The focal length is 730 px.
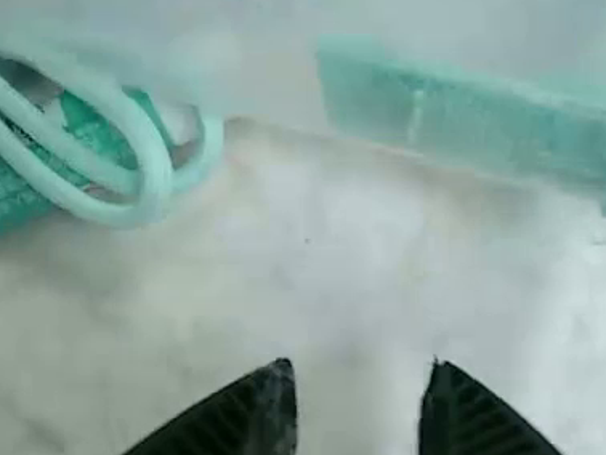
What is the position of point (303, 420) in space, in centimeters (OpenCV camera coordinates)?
(0.0, 4.2, 15.6)

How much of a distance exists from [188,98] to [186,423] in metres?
0.081

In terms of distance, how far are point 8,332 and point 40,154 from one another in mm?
44

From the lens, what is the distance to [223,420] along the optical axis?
11.3cm

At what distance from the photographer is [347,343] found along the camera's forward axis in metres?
0.159

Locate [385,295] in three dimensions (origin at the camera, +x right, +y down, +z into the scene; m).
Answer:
(0.018, 0.015, 0.162)

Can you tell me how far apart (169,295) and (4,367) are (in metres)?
0.040

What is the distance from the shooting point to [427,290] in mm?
161

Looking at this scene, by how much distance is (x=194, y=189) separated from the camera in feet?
0.573

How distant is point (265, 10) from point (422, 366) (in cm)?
9.6

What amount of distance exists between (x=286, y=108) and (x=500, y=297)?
67 mm

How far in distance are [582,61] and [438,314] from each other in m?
0.069

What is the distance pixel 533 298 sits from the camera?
158 millimetres

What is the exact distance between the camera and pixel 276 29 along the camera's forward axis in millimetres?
183

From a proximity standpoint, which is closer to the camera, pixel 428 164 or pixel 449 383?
pixel 449 383

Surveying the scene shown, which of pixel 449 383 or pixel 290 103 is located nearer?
pixel 449 383

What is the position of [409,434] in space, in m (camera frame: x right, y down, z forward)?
(0.023, 0.044, 0.152)

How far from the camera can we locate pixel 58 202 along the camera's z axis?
0.490ft

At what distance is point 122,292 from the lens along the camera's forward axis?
0.167 meters

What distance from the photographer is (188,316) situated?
0.164 m
